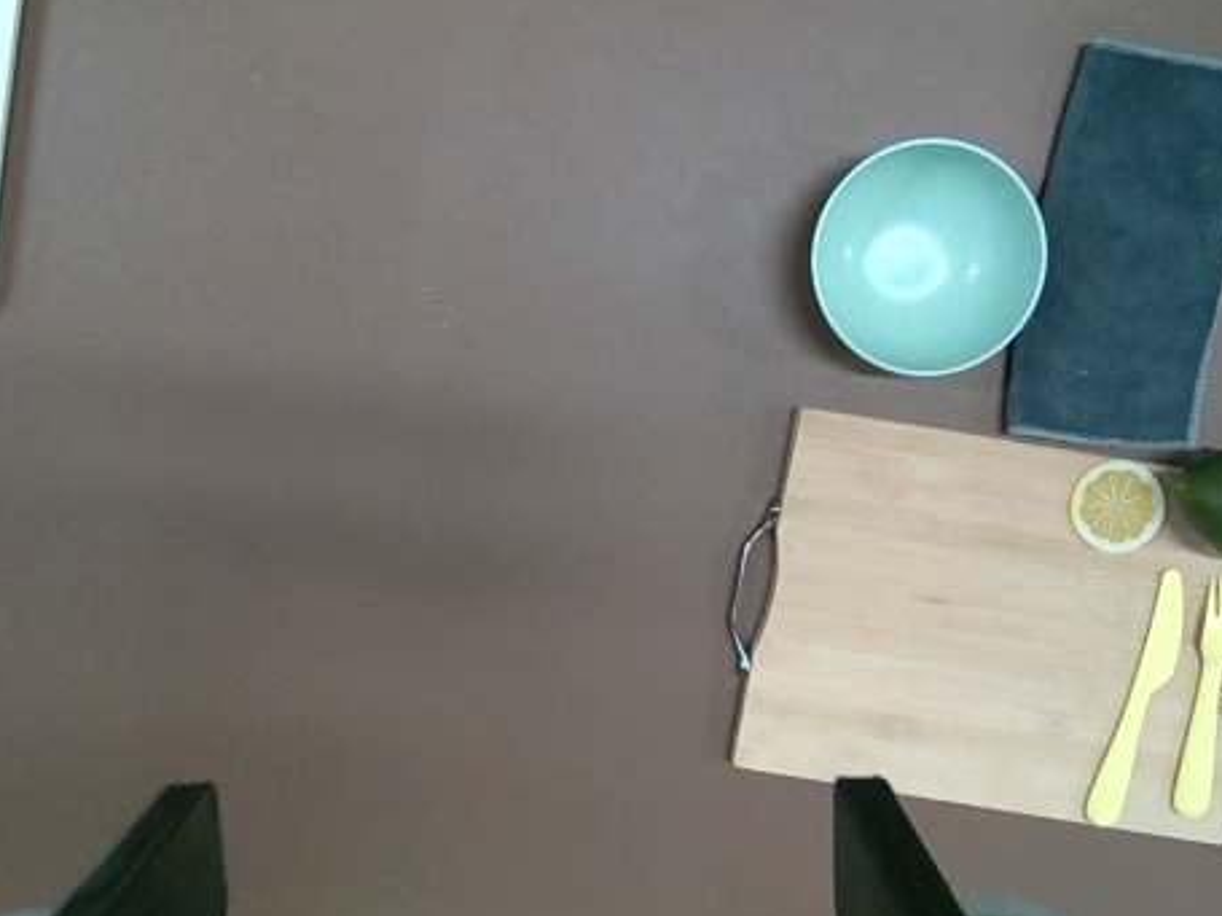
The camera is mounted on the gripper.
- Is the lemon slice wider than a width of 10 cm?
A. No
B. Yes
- A
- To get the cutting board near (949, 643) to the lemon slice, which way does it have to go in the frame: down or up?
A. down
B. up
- B
